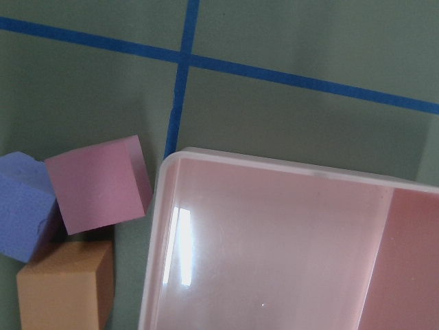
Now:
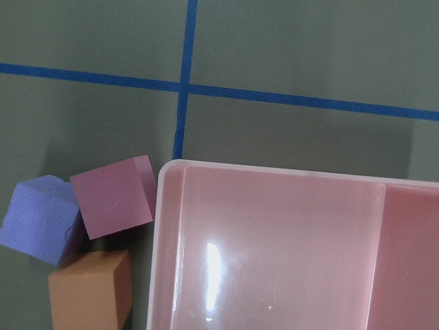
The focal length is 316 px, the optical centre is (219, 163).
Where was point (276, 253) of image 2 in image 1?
[274, 249]
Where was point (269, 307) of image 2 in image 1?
[263, 305]
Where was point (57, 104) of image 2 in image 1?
[28, 67]
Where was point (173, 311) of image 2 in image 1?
[159, 307]
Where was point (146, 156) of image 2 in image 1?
[136, 136]
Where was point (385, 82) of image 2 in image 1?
[408, 70]
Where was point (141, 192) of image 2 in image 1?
[132, 182]
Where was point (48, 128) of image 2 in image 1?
[15, 95]
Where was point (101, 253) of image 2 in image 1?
[78, 244]
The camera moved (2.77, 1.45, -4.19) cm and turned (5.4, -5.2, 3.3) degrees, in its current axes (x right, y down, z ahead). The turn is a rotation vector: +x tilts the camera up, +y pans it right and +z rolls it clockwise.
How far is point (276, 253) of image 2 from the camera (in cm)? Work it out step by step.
Same point in image 1: (274, 249)
Lens distortion: small
With the camera's turn undone = (274, 249) rotated by (-5.4, 5.2, -3.3) degrees = (312, 280)
Shift in x = 312 - 276 = 36 px
Pixels from centre = 312 - 219 = 93 px
Depth = (focal length × move right - pixels from centre × move ahead) / shift = (316 × 2.77 - 93 × (-4.19)) / 36 = (875.32 - (-389.67)) / 36 = 1264.99 / 36 = 35.1 cm
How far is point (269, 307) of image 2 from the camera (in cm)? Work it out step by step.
Same point in image 1: (263, 305)
Lens distortion: small
With the camera's turn undone = (263, 305) rotated by (-5.4, 5.2, -3.3) degrees = (305, 342)
Shift in x = 305 - 269 = 36 px
Pixels from centre = 305 - 219 = 86 px
Depth = (focal length × move right - pixels from centre × move ahead) / shift = (316 × 2.77 - 86 × (-4.19)) / 36 = (875.32 - (-360.34)) / 36 = 1235.66 / 36 = 34.3 cm
